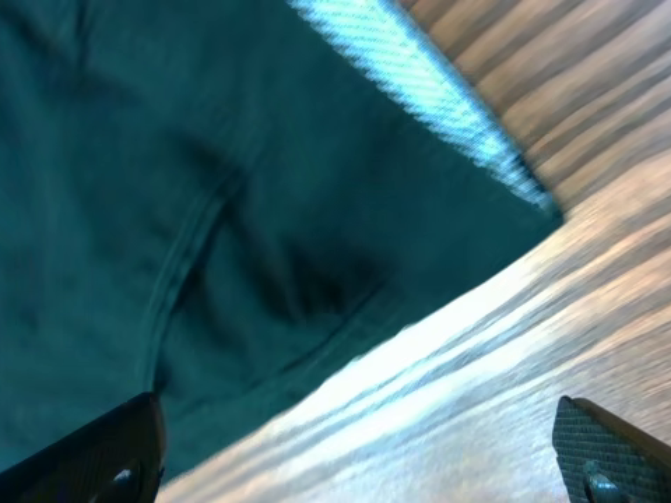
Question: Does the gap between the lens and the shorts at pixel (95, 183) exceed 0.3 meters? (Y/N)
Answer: N

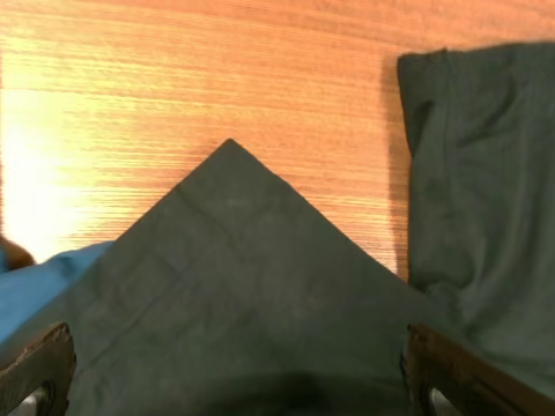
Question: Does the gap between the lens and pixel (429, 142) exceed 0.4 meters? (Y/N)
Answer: N

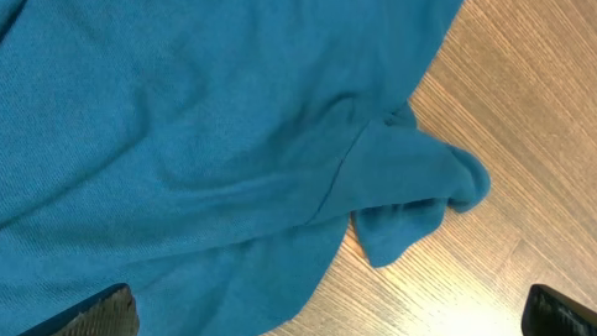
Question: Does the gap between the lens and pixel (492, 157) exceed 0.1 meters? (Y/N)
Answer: Y

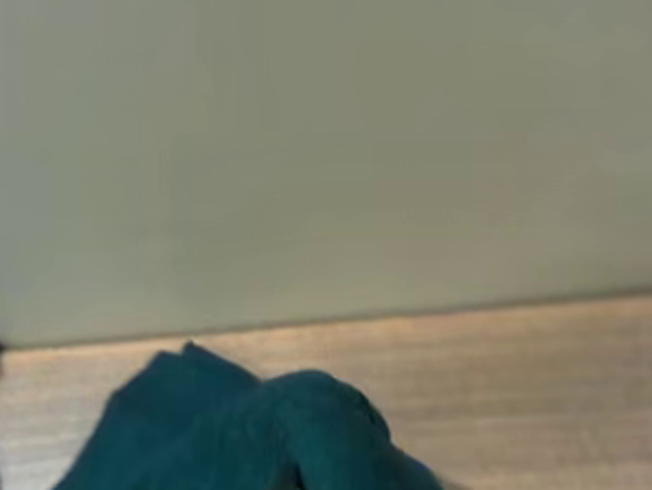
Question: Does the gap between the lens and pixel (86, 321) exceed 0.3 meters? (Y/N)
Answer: Y

